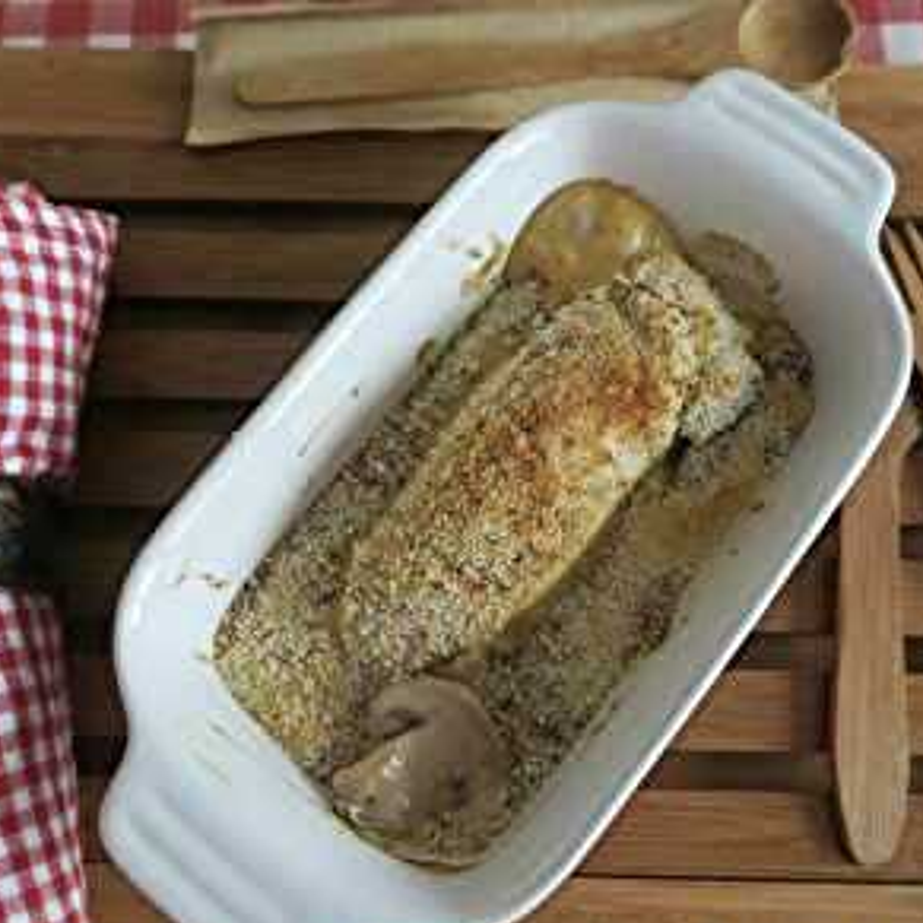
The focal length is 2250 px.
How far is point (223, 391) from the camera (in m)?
0.58
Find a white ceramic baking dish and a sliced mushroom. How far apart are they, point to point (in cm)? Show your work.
White ceramic baking dish: pixel (255, 490), depth ≈ 54.4 cm
Sliced mushroom: pixel (426, 762), depth ≈ 53.7 cm
Gap in the image plane ≈ 7.7 cm
Depth gap = 54.4 − 53.7 = 0.7 cm
Distance = √(gap in the image plane² + depth gap²) = √(7.7² + 0.7²) = 7.7 cm
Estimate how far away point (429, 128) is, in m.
0.60
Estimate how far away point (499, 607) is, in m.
0.55
